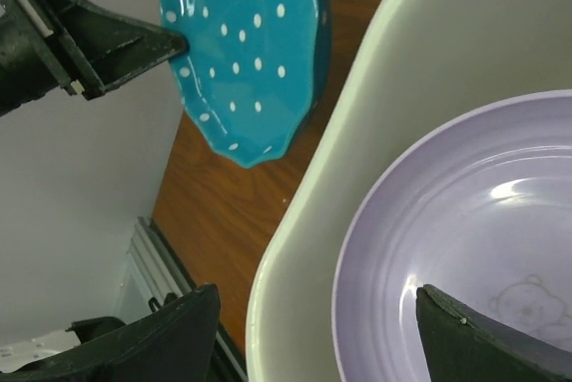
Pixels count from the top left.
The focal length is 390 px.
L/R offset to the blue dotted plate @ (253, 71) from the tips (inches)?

1.9 inches to the left

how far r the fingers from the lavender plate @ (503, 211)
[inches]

4.0 inches

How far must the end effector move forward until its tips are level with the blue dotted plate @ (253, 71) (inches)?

8.1 inches

